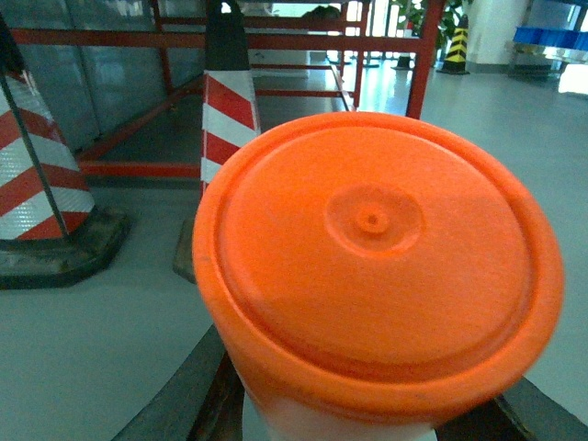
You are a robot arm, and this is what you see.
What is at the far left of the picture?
a red and white striped traffic cone
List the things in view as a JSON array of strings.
["orange round-topped object", "black gripper fingers", "red and white striped cones", "yellow and black striped cone", "red metal frame", "green plant", "blue object", "grey floor"]
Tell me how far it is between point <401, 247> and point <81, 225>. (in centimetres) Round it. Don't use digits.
One hundred sixteen centimetres.
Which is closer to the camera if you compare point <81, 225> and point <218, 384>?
Point <218, 384>.
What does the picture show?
A black gripper holds an object with a round orange top above a grey floor, with striped traffic cones and a red metal frame behind it.
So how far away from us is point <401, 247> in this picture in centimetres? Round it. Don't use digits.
Six centimetres.
